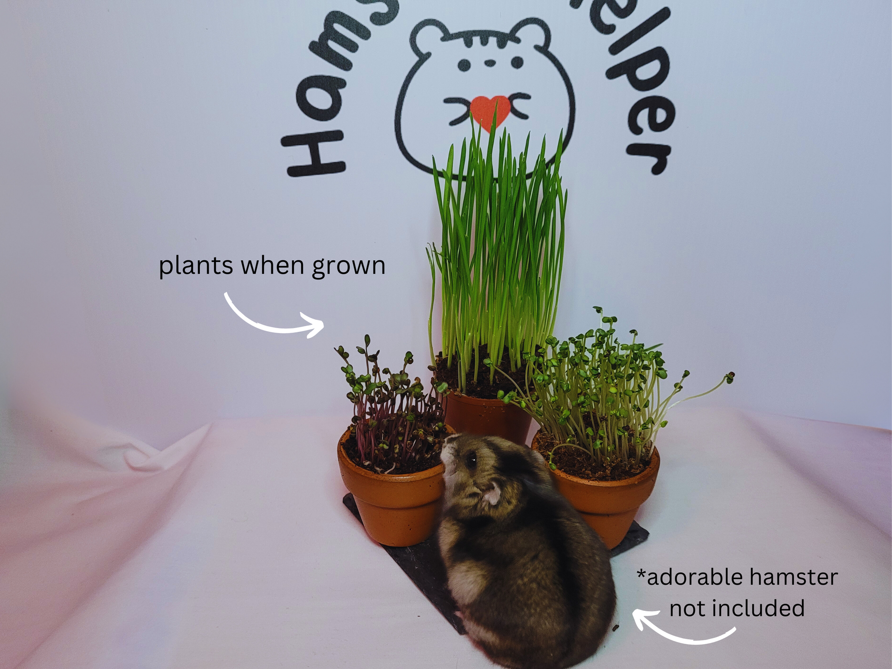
| depth reading for the pot rim located at (608, 484) | 27.3 cm |
| farther from camera (the small clay pot located at (607, 498) vs the point at (445, 366)) | the point at (445, 366) |
| Euclidean distance the point at (785, 203) to the pot rim located at (608, 484) | 19.3 cm |
| closest between the slate coaster located at (434, 567) and the point at (784, 230) | the slate coaster located at (434, 567) |
